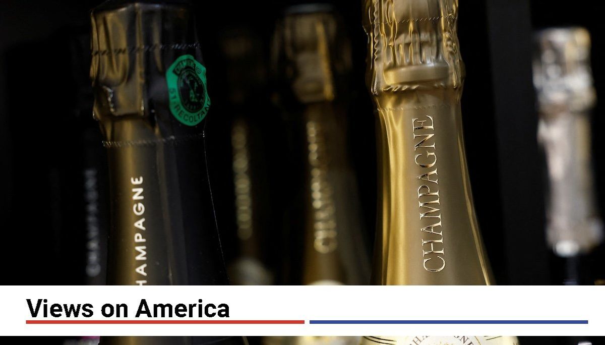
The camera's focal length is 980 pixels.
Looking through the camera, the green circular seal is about fifteen inches away.
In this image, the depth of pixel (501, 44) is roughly sixteen inches.
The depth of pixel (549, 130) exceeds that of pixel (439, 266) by eight inches.
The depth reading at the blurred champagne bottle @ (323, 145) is eighteen inches.
